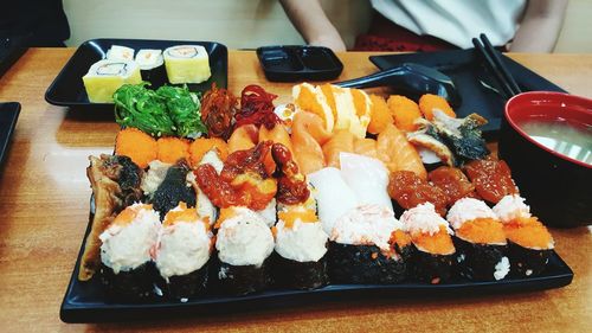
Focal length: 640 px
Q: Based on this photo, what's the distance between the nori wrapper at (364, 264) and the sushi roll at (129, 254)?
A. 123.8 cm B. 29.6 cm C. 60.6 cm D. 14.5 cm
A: D
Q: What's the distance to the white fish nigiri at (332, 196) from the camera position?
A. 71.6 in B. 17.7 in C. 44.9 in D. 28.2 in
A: B
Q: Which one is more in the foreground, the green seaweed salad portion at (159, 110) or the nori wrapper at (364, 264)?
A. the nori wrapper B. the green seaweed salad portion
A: A
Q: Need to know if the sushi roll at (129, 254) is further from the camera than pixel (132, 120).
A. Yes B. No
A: B
